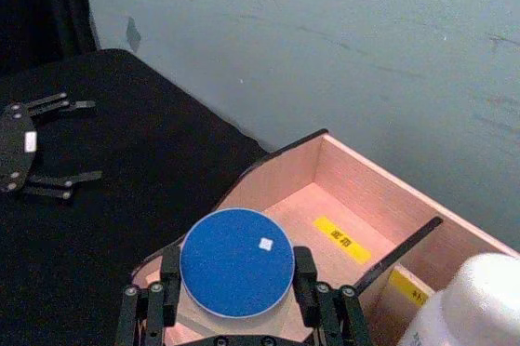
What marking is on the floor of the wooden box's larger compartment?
A yellow label with dark print

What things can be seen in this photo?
A blue-lidded container held by a black gripper, a wooden box with compartments, a white bottle or container, a black jointed device and a grey wall.

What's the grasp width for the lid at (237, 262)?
46 mm

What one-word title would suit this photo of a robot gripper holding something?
Grasping

